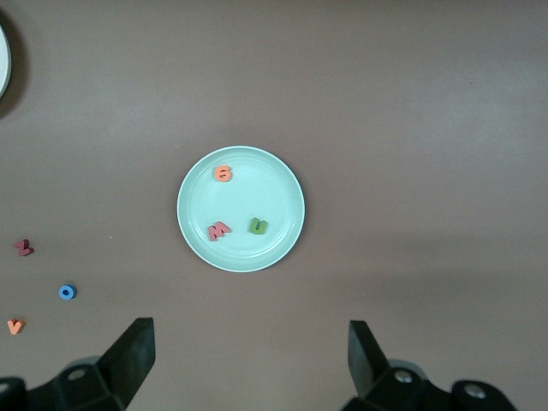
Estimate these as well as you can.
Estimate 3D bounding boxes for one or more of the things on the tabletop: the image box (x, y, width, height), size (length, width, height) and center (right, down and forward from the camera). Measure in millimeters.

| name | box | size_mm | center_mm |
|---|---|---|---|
| turquoise plate | [177, 146, 128, 126] | [195, 193, 22] | [-52, 7, 529] |

